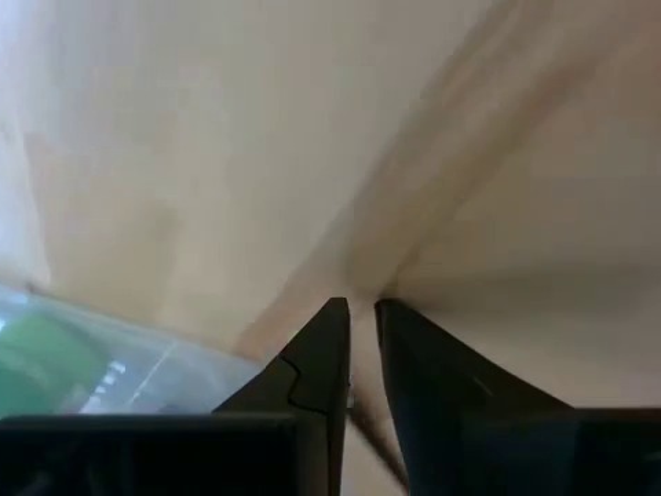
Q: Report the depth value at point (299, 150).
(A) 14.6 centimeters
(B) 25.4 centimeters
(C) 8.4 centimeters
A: C
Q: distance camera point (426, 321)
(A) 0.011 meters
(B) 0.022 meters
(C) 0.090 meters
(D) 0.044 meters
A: C
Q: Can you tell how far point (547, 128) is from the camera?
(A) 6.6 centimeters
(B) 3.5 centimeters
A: A
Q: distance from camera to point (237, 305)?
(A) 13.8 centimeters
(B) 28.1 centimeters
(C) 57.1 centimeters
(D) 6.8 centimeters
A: A
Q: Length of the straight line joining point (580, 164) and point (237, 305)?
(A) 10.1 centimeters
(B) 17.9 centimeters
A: A
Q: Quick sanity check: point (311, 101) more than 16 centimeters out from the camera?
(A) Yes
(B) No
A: B
